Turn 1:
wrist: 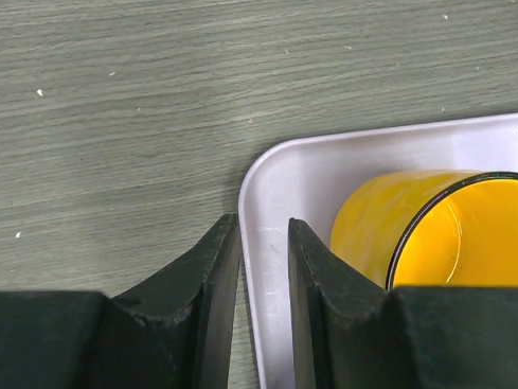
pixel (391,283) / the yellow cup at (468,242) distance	10 centimetres
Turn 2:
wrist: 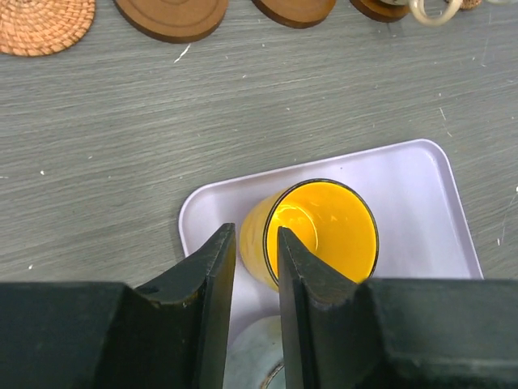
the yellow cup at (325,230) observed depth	28 centimetres
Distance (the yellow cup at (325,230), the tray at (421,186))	15 centimetres
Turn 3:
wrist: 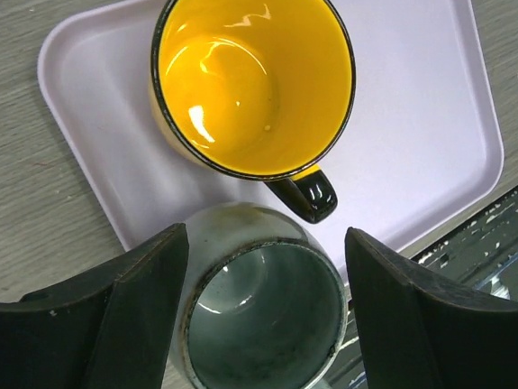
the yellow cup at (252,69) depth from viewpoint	22 centimetres
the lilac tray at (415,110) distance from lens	28 centimetres
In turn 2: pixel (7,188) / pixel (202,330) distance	25 centimetres
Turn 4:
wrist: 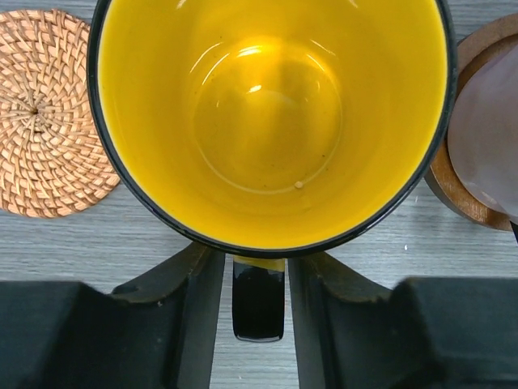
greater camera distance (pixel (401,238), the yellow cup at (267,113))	Pixel (401,238)
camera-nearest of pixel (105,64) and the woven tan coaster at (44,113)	Pixel (105,64)
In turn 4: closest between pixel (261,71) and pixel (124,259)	Pixel (261,71)
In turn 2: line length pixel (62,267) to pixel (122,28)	21 centimetres
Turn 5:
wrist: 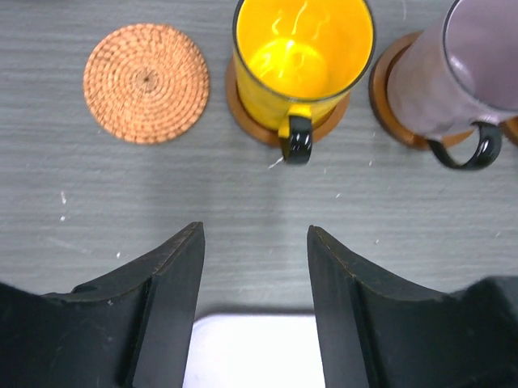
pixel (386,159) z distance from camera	29 centimetres
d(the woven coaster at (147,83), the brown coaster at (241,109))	8 centimetres
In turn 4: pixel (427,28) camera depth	8 centimetres
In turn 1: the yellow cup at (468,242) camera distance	22 centimetres
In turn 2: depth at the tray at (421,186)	36 centimetres
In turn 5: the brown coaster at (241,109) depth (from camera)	27 centimetres
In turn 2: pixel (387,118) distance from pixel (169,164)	25 centimetres
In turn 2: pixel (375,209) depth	33 centimetres
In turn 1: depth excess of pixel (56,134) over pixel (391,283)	6 centimetres
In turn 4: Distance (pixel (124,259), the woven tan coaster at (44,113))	9 centimetres
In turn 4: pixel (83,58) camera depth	16 centimetres
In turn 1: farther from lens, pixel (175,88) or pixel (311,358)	Pixel (175,88)
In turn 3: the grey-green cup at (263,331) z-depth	21 centimetres
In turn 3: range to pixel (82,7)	20 centimetres
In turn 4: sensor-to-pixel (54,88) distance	16 centimetres
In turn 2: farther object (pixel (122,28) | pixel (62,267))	Pixel (122,28)
